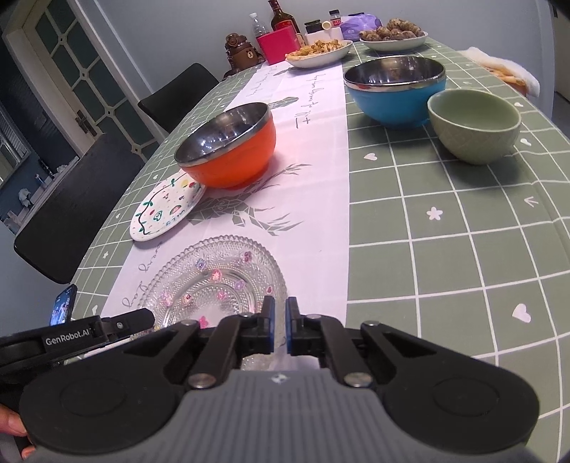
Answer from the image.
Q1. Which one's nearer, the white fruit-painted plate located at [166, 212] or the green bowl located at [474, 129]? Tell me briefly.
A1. It's the green bowl.

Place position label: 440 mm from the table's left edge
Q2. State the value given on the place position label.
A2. 440 mm

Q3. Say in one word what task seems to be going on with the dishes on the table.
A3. Arranging

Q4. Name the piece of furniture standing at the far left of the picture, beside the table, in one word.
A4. Chair

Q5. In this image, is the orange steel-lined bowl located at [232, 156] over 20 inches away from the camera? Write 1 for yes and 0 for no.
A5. 0

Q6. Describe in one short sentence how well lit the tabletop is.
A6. The tabletop is evenly and clearly lit.

